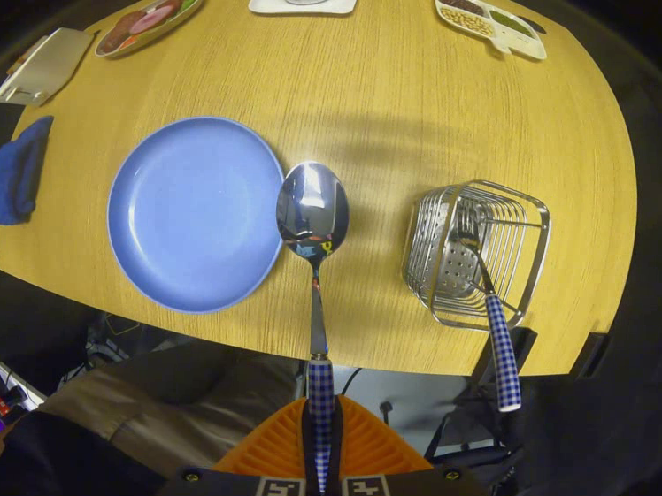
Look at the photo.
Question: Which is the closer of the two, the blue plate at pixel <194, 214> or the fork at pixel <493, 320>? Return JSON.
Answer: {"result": "fork"}

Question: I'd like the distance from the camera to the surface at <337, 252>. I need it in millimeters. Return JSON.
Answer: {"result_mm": 273}

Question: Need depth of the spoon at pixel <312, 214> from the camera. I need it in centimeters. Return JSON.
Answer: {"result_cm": 15.8}

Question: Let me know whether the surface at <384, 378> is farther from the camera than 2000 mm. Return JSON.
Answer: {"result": false}

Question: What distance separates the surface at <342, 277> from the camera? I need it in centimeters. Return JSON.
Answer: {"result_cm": 27.4}

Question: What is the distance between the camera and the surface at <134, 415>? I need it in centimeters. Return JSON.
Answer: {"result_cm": 20.2}

